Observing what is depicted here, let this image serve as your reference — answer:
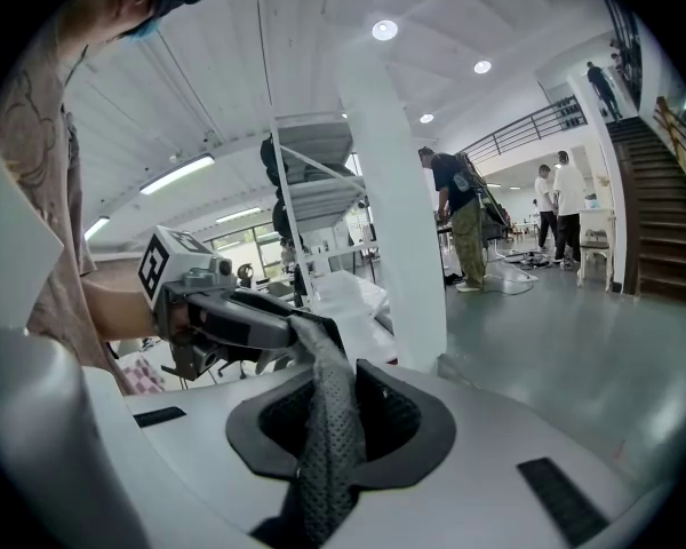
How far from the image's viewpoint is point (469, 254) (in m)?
1.479

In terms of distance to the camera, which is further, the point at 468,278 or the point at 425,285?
the point at 468,278

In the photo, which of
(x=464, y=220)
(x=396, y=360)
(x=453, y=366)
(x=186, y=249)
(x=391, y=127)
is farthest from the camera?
(x=464, y=220)

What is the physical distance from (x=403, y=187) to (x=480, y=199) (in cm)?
134.9

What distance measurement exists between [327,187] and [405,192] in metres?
0.488

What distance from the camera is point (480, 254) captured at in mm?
1424

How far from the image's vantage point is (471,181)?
124.8 centimetres

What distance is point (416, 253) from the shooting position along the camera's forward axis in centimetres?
65.8

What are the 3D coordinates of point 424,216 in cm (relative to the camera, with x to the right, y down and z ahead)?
(32.1, -22.7, 62.4)

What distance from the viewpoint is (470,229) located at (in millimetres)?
1392

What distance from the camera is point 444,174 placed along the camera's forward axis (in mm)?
1316

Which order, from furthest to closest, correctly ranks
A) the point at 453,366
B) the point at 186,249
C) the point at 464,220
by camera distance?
the point at 464,220
the point at 453,366
the point at 186,249

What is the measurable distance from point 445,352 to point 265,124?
9.555 feet

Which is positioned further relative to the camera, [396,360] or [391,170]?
[396,360]

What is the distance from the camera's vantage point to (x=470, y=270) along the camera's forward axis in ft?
5.020

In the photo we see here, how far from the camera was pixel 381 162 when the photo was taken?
2.016ft

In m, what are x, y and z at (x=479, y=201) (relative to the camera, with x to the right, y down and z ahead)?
(1.272, -0.679, 1.298)

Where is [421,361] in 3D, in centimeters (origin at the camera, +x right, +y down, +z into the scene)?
(39.8, 44.2, 77.6)

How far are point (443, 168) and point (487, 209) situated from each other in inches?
22.70

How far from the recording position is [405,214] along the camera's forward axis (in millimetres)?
627

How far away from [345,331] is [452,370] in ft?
3.034

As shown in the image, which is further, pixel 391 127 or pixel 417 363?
pixel 417 363

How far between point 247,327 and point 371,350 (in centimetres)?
120.0
